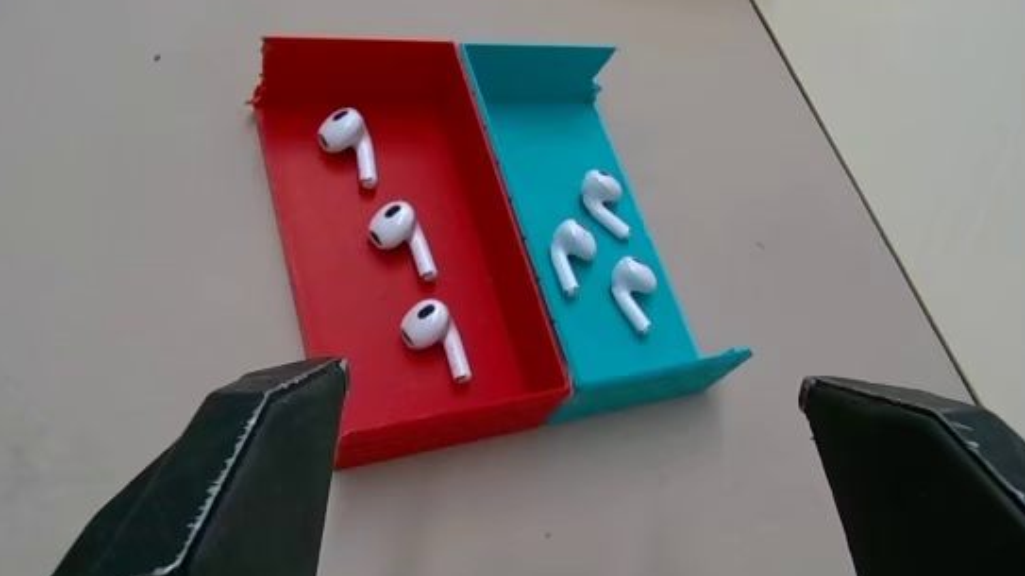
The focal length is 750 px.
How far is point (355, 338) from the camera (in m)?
0.251
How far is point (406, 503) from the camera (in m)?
0.234
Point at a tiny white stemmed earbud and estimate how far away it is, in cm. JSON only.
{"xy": [599, 189], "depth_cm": 30.5}
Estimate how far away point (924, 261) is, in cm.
37.5
